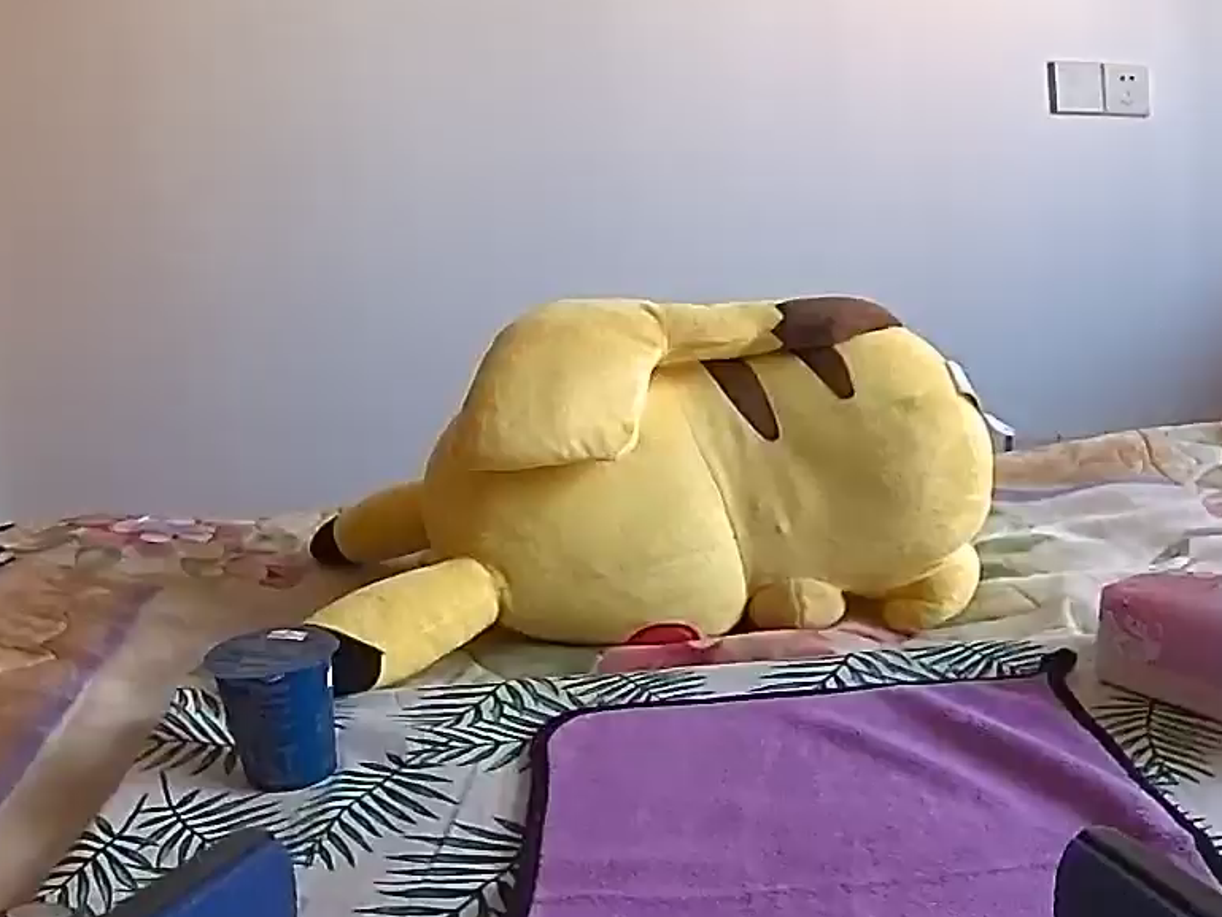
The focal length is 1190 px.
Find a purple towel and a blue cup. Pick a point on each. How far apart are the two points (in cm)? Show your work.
Purple towel: pixel (801, 847), depth ≈ 47.1 cm
Blue cup: pixel (275, 714), depth ≈ 52.5 cm
Offset across the image ≈ 24.2 cm
Depth offset = 52.5 - 47.1 = 5.4 cm
Total distance = √(offset across the image² + depth offset²) = √(24.2² + 5.4²) = 24.8 cm
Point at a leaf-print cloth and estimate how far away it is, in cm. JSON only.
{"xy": [388, 865], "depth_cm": 47.8}
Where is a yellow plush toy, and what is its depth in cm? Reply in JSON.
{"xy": [688, 482], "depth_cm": 73.2}
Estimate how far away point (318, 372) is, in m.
1.697
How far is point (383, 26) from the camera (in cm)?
154.0
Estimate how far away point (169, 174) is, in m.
1.583
